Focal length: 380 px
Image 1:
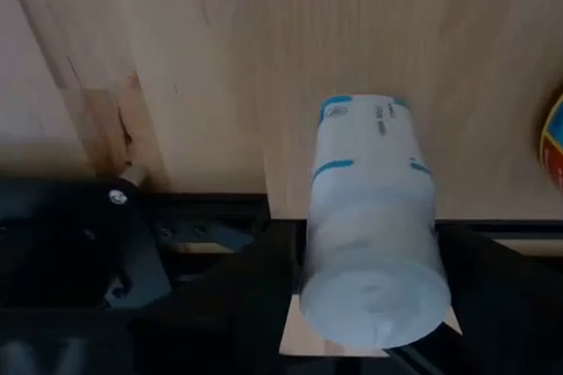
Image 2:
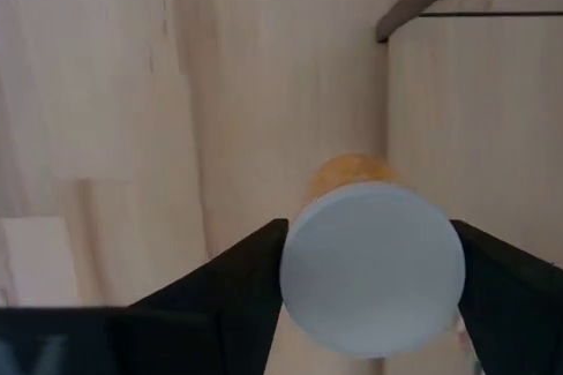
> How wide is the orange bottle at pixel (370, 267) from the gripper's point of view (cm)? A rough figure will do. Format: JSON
{"value_cm": 4}
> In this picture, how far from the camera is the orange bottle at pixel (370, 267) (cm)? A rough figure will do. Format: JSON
{"value_cm": 9}
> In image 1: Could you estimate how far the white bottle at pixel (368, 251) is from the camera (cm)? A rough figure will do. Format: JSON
{"value_cm": 9}
